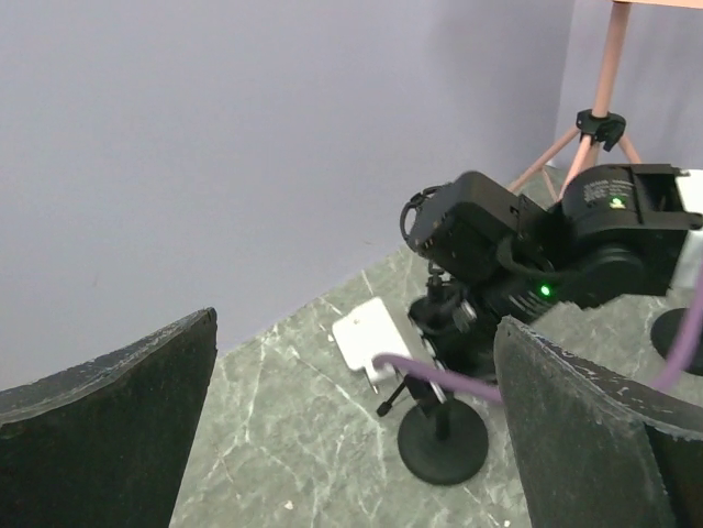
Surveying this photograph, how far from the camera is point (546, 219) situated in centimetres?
33.2

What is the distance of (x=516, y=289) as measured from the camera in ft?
1.074

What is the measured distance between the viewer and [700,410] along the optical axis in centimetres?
7.7

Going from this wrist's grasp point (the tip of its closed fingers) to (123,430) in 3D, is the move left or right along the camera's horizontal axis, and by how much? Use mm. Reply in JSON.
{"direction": "left", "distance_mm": 46}

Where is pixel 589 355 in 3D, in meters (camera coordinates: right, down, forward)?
(0.340, 0.131, 0.657)

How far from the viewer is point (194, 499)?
60.7 centimetres

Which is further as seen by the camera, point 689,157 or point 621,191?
point 689,157

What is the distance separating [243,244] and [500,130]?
52.6cm

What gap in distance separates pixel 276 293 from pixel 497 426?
0.391m

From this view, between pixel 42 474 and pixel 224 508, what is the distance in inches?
23.51

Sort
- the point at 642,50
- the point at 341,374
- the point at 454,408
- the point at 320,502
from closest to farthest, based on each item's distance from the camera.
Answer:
the point at 320,502, the point at 454,408, the point at 341,374, the point at 642,50

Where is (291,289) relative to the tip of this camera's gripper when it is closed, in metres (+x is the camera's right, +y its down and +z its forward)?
(-0.099, 0.025, 0.643)

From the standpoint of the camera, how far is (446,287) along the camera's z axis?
0.385 m

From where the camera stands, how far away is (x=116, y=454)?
0.305 feet

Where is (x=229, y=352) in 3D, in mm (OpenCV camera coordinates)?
(-196, 142, 771)

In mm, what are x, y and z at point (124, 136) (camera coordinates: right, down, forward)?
(-256, -143, 548)

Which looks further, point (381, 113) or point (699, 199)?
point (381, 113)

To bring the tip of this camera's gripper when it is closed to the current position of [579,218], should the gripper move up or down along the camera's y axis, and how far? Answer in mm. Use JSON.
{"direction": "up", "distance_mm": 47}

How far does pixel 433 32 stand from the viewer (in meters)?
0.700

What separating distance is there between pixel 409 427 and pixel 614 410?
0.567 meters

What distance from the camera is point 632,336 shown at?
2.189 feet

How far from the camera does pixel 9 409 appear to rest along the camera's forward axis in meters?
0.073

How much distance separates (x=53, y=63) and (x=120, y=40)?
0.068 metres

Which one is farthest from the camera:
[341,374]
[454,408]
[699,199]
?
[341,374]

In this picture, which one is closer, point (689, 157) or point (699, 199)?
point (699, 199)

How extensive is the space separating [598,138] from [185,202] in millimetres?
537

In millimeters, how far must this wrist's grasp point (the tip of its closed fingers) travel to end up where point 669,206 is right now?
235
